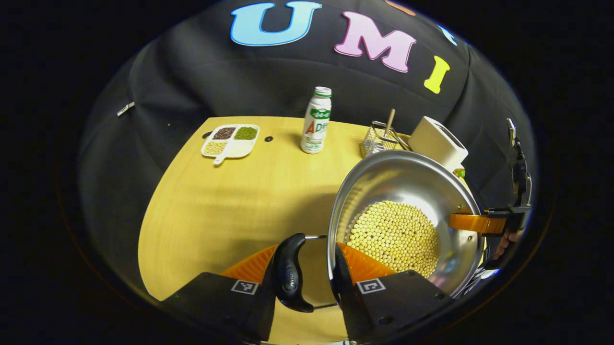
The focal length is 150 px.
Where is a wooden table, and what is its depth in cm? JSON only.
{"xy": [230, 201], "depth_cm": 29.2}
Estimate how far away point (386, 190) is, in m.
0.21
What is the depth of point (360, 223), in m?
0.19
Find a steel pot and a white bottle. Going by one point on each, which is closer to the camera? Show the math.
Steel pot: pixel (408, 186), depth ≈ 21.4 cm
White bottle: pixel (316, 119), depth ≈ 33.4 cm
Comparison: 21.4 < 33.4
Closer to the camera: steel pot
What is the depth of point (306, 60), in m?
0.42
